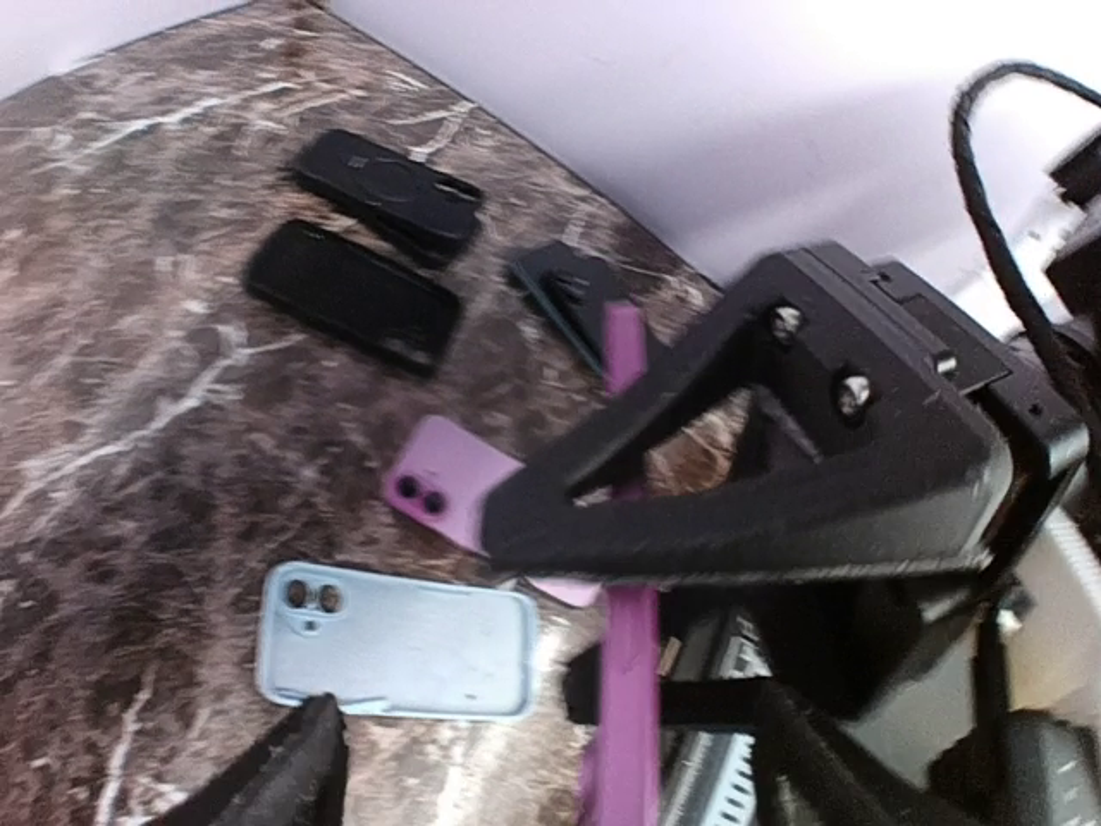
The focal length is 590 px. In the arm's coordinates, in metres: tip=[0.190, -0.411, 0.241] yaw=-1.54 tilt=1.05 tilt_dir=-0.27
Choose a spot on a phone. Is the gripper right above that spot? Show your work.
Phone: at (620, 689)
Going straight down, the gripper lands at: (348, 733)
Gap right in the image ≈ 0.011 m
Gap up in the image ≈ 0.007 m
Image right, in the arm's axes = (cos(yaw), sin(yaw)) = (cos(-1.54), sin(-1.54)) = (0.031, -1.000)
Image up, in the arm's axes = (-sin(yaw), cos(yaw)) = (1.000, 0.031)
Move = gap right * image right + gap up * image up = 0.011 * (0.031, -1.000) + 0.007 * (1.000, 0.031) = (0.007, -0.011) m
Goal = tip + move = (0.190, -0.411) + (0.007, -0.011) = (0.197, -0.422) m
Length of the move = sqrt(0.007^2 + (-0.011)^2) = 0.013 m
Lined up (within 0.02 m)? 0.013 < 0.02, so yes
